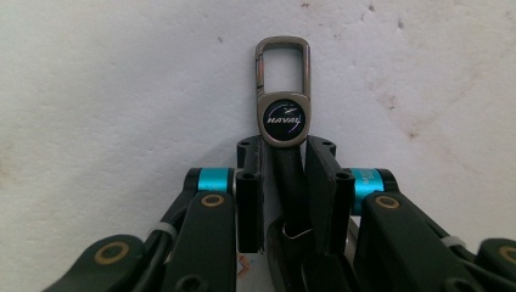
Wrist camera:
To fit around the metal carabiner clip, the fingers should spread 21 mm.
The metal carabiner clip lies at roughly 88 mm from the camera.
